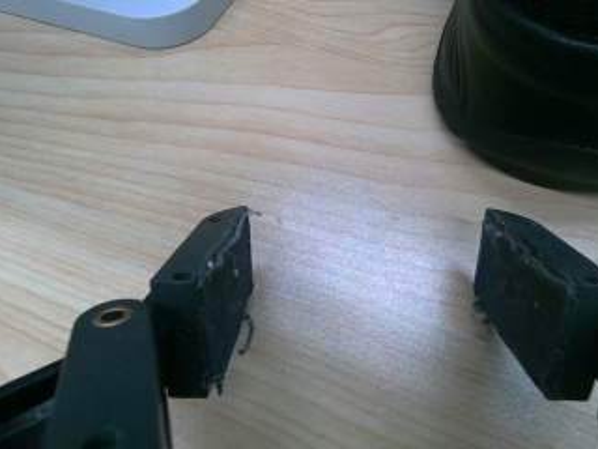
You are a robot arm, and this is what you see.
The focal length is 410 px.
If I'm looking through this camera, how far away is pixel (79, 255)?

11.8 cm.

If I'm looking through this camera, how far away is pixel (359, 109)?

13.8 cm.

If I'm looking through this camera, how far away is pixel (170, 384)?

7.0 cm.

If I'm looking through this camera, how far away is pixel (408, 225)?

11.6 cm.

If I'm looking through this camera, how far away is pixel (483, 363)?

9.6 cm.

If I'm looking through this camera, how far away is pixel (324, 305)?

10.6 cm.

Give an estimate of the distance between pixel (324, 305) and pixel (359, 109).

7.0 cm.

